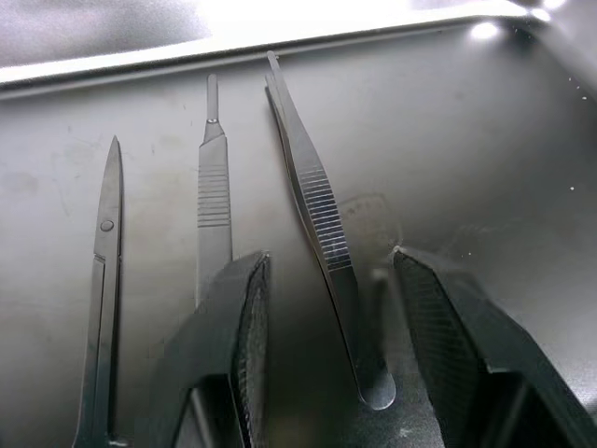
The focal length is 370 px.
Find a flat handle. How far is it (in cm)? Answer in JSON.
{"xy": [214, 186], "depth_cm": 12.2}
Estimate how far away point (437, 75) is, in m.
0.154
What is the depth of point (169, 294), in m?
0.102
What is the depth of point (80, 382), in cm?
9.0
